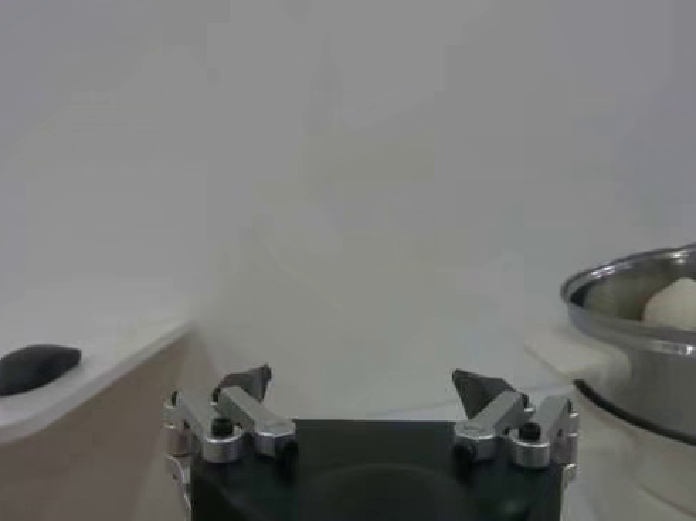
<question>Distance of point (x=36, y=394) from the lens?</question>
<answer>~46.7 cm</answer>
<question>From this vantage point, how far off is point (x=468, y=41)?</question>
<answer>~64.0 cm</answer>
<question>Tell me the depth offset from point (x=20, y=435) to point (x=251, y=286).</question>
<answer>~31.0 cm</answer>
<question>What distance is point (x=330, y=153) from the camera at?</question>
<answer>~67.2 cm</answer>
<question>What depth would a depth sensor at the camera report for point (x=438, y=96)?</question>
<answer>~65.4 cm</answer>
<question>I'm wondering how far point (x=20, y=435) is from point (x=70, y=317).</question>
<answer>~36.8 cm</answer>
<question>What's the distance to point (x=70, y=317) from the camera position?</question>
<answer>~72.8 cm</answer>
